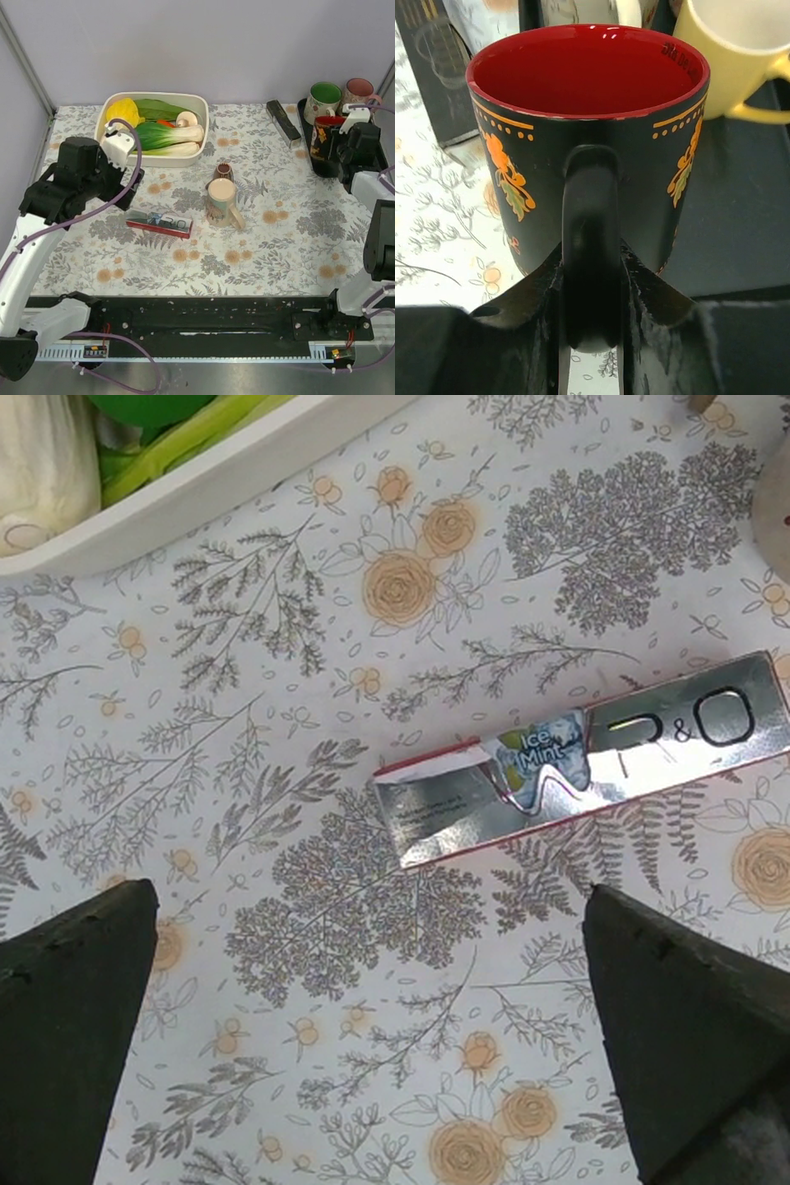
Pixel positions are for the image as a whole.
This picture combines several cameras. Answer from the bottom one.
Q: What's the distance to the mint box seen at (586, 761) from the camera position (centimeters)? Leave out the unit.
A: 33.3
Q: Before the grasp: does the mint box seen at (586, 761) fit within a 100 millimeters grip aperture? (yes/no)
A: Yes
